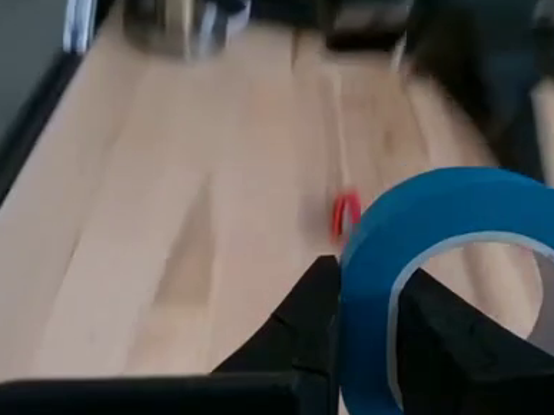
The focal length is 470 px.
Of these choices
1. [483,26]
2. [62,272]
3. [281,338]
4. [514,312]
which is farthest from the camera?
[514,312]

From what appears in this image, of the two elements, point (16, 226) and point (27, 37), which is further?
point (27, 37)

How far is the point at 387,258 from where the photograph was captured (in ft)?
0.288

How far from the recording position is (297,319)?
0.242 feet

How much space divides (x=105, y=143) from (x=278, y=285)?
0.171m

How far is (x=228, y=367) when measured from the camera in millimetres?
62

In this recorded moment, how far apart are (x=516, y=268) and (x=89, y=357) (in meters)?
0.299

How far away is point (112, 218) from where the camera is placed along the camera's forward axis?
0.315 m

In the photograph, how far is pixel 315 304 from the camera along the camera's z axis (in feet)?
0.262

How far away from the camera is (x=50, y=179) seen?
32.8 centimetres

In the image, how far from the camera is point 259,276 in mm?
303

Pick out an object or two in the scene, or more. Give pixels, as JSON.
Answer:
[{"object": "blue ring", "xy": [367, 294]}]

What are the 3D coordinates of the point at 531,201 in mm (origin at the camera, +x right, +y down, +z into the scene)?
(49, -1, 85)

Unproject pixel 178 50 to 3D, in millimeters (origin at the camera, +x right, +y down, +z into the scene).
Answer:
(-91, -147, 443)

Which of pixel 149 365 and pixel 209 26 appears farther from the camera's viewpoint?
pixel 209 26

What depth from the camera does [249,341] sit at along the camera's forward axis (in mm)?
69

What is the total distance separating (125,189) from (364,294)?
0.274 meters

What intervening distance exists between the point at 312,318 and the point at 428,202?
0.032m
